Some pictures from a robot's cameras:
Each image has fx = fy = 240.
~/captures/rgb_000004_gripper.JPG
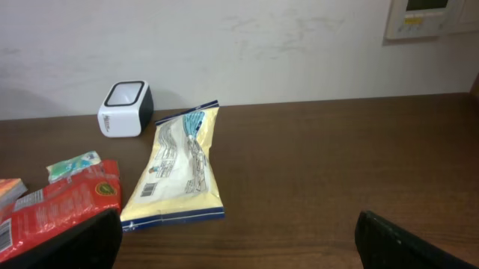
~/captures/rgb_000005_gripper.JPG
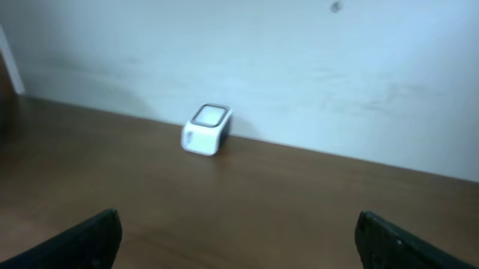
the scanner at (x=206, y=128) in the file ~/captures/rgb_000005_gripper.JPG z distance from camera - 56.2 cm.
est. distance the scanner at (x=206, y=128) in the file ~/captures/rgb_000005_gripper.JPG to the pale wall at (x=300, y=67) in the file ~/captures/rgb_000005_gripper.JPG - 26.7 cm.
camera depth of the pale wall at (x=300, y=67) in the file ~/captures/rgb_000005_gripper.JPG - 57.8 cm.
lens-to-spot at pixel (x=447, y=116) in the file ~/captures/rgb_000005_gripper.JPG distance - 52.5 cm.
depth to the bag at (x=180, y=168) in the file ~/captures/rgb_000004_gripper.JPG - 35.8 cm.
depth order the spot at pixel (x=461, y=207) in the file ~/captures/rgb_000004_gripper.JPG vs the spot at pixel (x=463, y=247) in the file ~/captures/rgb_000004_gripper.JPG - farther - The spot at pixel (x=461, y=207) in the file ~/captures/rgb_000004_gripper.JPG.
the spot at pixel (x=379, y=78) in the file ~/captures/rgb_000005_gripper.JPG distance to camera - 53.6 cm.
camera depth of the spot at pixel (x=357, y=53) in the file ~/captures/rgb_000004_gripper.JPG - 57.5 cm.
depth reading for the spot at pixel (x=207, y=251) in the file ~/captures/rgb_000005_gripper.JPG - 33.3 cm.
